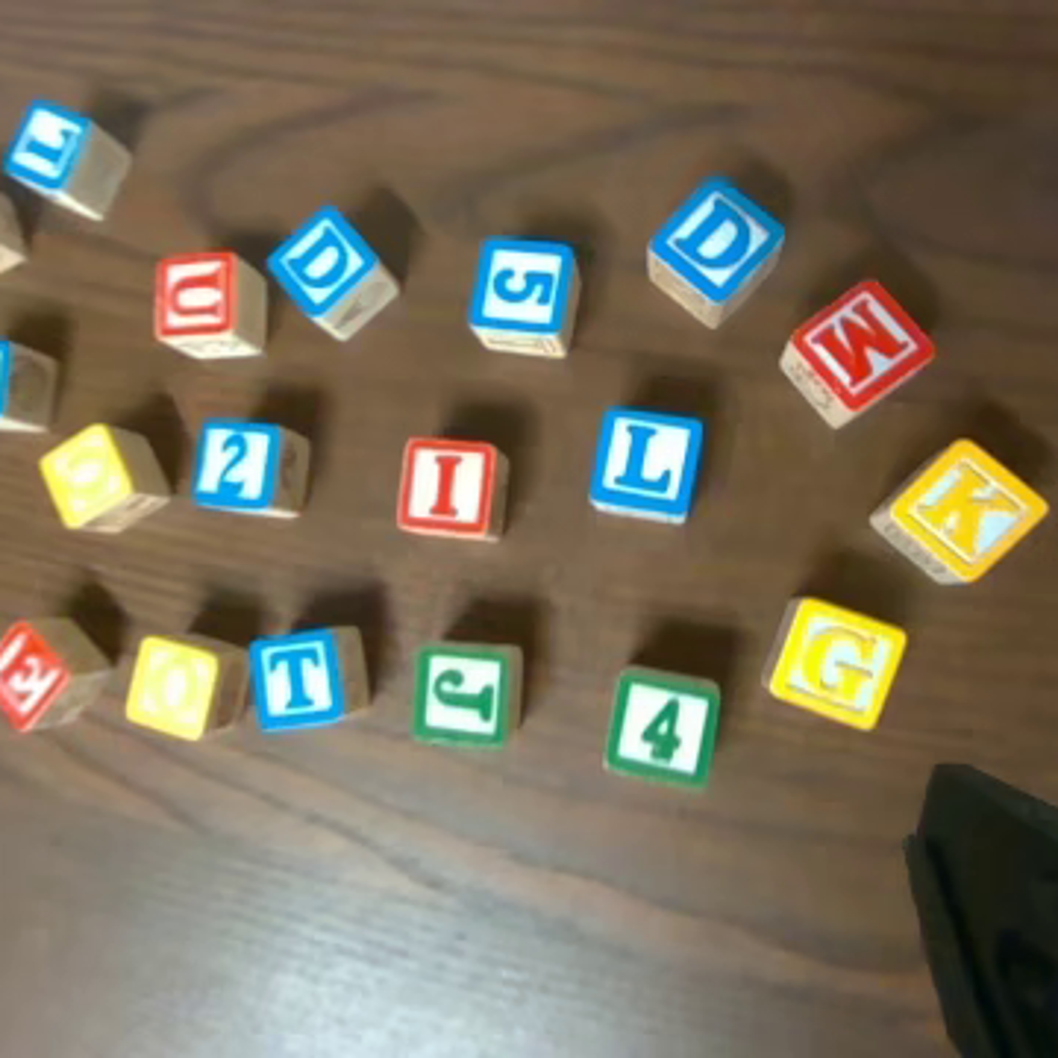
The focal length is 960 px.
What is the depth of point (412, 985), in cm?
32.9
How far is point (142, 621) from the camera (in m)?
0.369
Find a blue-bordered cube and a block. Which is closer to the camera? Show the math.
Blue-bordered cube: pixel (521, 318), depth ~ 30.7 cm
Block: pixel (953, 518), depth ~ 26.9 cm
Compare the depths: 26.9 < 30.7
Closer: block
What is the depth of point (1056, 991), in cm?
8.0
